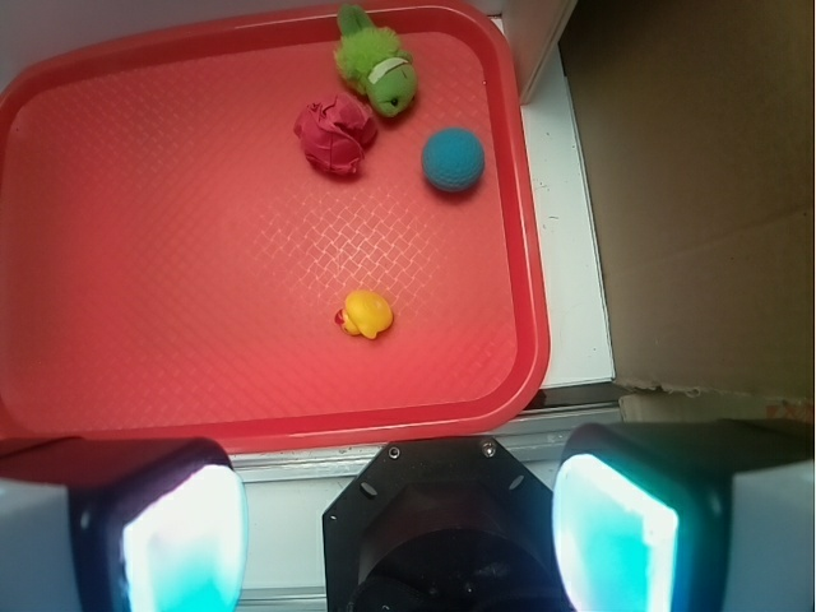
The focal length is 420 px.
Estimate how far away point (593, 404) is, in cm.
29.3
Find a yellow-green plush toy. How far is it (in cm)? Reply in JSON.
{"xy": [376, 64], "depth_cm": 27.8}
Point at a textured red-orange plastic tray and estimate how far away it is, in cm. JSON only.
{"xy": [152, 384], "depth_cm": 29.6}
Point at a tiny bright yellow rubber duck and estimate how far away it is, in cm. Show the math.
Location: (365, 315)
Edge pixels: (344, 302), (387, 328)
Size in the image = √((387 - 344)² + (328 - 302)²) = 50 px
Real size ≈ 3.3 cm
Depth = focal length × real size / size in the image = 420 × 3.3 / 50 = 27.7 cm
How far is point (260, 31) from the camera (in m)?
0.30
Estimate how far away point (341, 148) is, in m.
0.27
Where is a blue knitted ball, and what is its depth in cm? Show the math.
Location: (453, 160)
Edge pixels: (422, 160), (485, 160)
Size in the image = 485 - 422 = 63 px
Real size ≈ 4.0 cm
Depth = focal length × real size / size in the image = 420 × 4.0 / 63 = 26.7 cm
